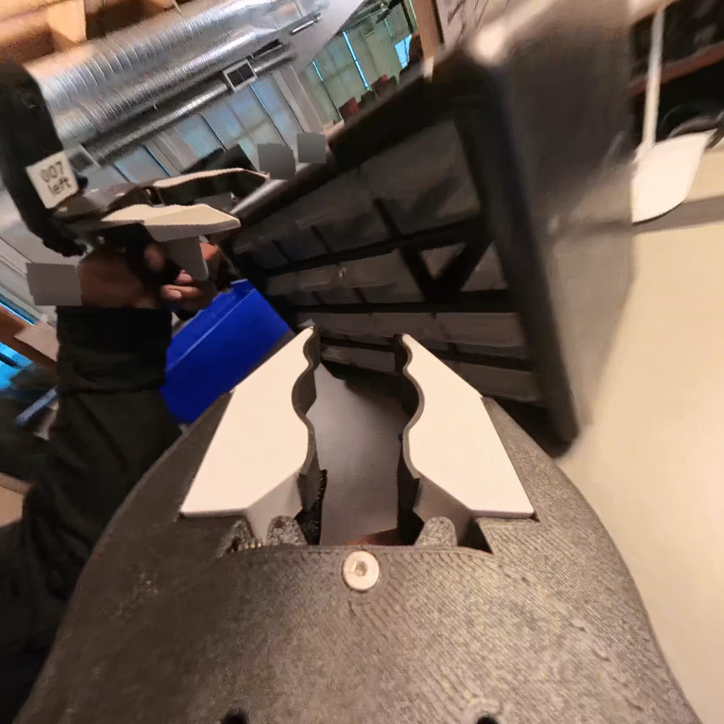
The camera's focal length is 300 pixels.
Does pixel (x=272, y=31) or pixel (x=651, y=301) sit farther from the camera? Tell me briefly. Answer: Pixel (x=272, y=31).
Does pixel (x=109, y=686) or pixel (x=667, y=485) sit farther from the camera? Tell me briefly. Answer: Pixel (x=667, y=485).
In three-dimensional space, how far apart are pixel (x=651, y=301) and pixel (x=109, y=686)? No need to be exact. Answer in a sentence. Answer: It comes to 34cm.
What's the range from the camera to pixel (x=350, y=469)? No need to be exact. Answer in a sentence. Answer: I'd say 28cm.
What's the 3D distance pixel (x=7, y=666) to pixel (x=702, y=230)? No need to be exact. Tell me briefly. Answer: Around 68cm, point to point.
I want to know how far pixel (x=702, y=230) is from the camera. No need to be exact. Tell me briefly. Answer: Close to 26cm.
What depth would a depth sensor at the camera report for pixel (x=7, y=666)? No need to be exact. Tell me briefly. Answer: Maybe 24cm.
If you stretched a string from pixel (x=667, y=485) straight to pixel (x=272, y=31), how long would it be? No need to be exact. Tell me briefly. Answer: Close to 748cm.
